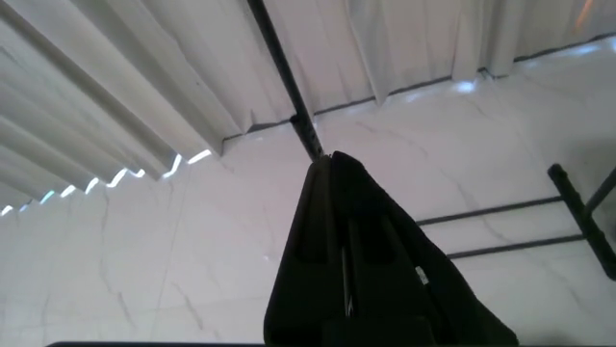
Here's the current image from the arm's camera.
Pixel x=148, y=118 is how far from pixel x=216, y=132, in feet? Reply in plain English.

Between pixel x=216, y=132 and pixel x=148, y=118, the distance is 1 foot.

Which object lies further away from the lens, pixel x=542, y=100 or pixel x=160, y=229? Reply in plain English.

Between pixel x=542, y=100 and pixel x=160, y=229, the one lying at greater depth is pixel x=160, y=229.

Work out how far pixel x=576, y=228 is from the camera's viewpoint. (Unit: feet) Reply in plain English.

From where the picture was taken, pixel x=576, y=228 is about 3 feet away.

